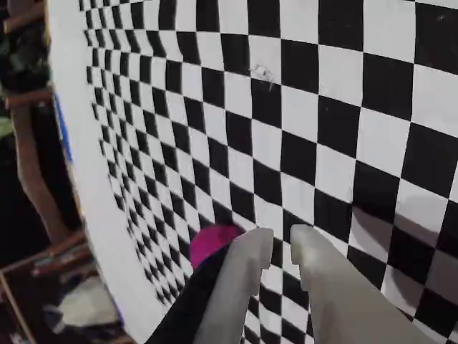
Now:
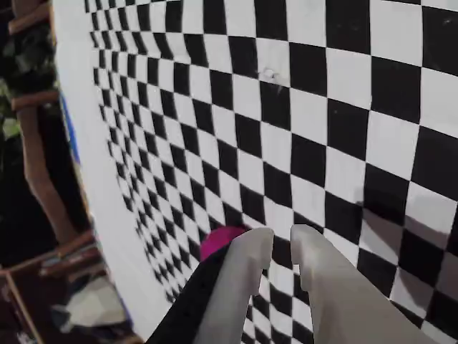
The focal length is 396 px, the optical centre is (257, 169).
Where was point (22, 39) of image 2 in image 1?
[17, 38]
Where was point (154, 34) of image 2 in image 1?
[147, 31]
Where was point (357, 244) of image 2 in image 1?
[346, 241]
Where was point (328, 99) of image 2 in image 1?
[319, 97]
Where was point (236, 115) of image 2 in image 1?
[227, 112]
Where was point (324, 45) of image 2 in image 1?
[316, 42]
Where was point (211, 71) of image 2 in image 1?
[203, 68]
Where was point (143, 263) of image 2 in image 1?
[134, 262]
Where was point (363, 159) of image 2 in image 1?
[354, 156]
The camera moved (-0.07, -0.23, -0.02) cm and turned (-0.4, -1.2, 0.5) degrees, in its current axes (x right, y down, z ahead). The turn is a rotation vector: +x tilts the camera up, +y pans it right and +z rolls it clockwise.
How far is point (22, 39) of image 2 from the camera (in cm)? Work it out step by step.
Match in image 1: (17, 38)
Lens distortion: too large to triangulate
Depth by eye ≈ 79.9 cm
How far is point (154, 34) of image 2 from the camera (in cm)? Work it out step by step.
Match in image 1: (147, 31)
Lens distortion: too large to triangulate
Depth by eye ≈ 23.2 cm
